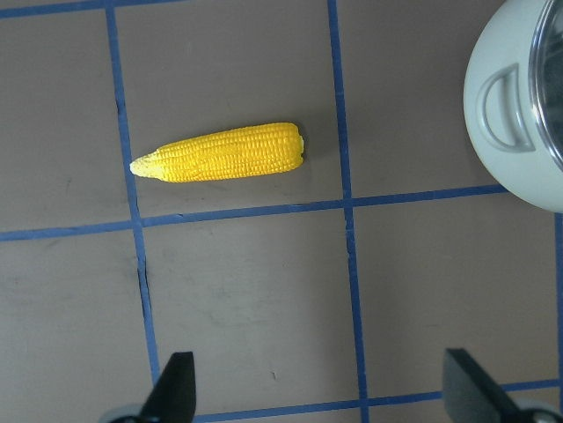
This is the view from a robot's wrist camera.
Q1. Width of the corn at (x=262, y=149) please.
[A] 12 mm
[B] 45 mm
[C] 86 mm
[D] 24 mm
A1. B

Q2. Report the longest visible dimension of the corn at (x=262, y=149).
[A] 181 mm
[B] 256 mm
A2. A

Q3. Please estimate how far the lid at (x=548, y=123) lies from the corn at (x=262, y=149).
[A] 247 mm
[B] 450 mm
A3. A

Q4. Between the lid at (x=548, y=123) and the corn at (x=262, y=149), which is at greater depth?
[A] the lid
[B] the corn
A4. B

